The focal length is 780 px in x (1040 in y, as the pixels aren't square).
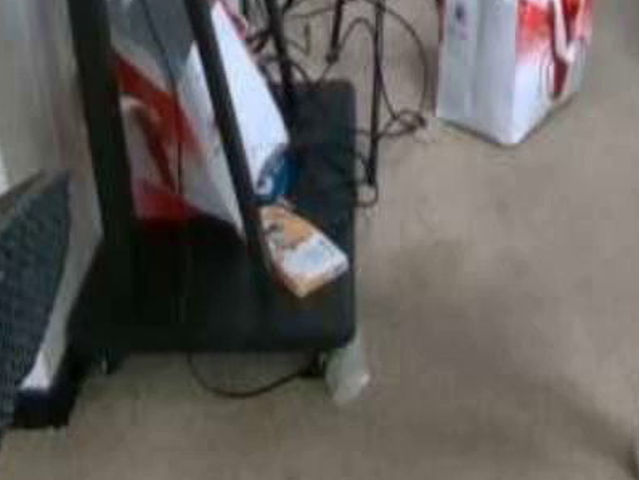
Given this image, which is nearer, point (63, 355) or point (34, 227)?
point (34, 227)

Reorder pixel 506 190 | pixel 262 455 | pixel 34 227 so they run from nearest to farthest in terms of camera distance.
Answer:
pixel 34 227 < pixel 262 455 < pixel 506 190

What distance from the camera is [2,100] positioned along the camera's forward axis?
994mm

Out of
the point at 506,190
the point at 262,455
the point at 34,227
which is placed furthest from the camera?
the point at 506,190

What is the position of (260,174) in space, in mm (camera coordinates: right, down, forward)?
(-97, -82, 1291)

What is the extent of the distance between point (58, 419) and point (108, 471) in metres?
0.10

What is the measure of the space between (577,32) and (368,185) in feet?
1.78

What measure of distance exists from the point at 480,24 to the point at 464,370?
607 millimetres

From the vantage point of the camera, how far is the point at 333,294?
1.17m

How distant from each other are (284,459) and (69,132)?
495 millimetres

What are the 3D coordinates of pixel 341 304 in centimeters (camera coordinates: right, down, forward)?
(3.2, 7.0, 116.3)

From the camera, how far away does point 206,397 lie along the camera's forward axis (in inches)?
46.46

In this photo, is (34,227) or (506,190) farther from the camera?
(506,190)

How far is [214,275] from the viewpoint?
4.001 feet

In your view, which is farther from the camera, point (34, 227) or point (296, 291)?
point (296, 291)

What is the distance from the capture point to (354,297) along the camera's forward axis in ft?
3.84

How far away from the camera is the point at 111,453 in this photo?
3.664 feet

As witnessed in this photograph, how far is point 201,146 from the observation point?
120.4 cm

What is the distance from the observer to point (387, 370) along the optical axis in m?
1.19

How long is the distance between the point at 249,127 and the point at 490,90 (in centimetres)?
57.4

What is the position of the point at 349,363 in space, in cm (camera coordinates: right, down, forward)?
(4.3, 13.3, 114.0)

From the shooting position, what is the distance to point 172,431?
1.14m

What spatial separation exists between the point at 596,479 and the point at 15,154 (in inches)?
32.63
